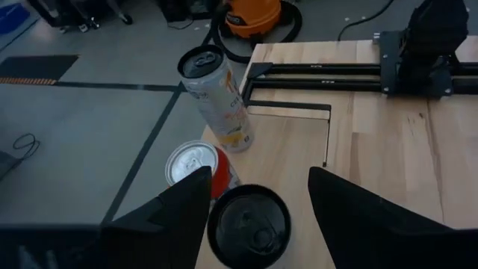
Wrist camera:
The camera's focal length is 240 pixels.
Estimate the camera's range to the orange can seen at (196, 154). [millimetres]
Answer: Close to 236 millimetres.
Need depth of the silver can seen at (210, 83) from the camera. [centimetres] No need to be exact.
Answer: 25 centimetres or so.
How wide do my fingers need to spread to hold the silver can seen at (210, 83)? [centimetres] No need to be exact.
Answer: Looks like 5 centimetres.
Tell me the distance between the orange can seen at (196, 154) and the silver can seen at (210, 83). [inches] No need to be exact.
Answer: I get 3 inches.
